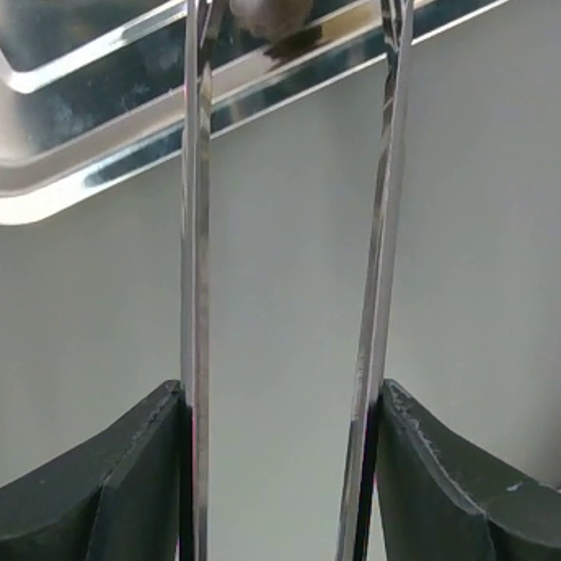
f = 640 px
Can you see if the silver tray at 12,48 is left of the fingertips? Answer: Yes.
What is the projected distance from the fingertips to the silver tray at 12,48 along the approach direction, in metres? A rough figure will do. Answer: 0.13 m.
